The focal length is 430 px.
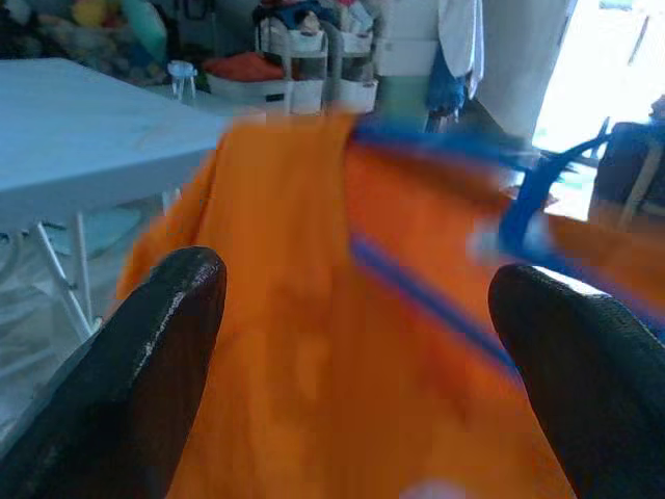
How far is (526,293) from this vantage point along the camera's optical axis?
0.298ft

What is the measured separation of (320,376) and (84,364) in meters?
0.108

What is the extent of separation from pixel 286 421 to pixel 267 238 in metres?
0.070

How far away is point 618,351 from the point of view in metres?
0.065

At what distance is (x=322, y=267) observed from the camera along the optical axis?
0.166 meters

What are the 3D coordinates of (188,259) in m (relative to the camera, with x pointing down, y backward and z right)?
(0.003, -0.088, -0.031)

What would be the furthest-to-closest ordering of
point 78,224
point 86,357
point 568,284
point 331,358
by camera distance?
point 78,224
point 331,358
point 568,284
point 86,357

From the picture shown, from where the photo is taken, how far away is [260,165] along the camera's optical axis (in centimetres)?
17.6

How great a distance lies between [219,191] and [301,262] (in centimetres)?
4.7

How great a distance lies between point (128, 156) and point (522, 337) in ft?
1.590

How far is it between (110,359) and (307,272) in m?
0.109

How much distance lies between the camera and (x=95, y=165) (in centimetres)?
44.1

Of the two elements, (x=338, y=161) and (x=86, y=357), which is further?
(x=338, y=161)

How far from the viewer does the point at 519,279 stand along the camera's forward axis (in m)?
0.094

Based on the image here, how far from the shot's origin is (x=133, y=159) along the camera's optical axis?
1.524 feet

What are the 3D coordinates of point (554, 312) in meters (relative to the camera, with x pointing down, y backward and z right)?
(0.013, -0.080, 0.041)

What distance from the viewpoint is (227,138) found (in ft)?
0.604

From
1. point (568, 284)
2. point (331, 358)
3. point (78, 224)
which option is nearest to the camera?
point (568, 284)

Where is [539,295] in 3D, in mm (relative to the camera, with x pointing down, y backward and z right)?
(10, -86, 41)

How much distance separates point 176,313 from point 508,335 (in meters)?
0.071

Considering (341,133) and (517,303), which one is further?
(341,133)

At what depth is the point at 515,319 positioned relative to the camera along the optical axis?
0.307 feet

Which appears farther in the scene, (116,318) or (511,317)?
(511,317)
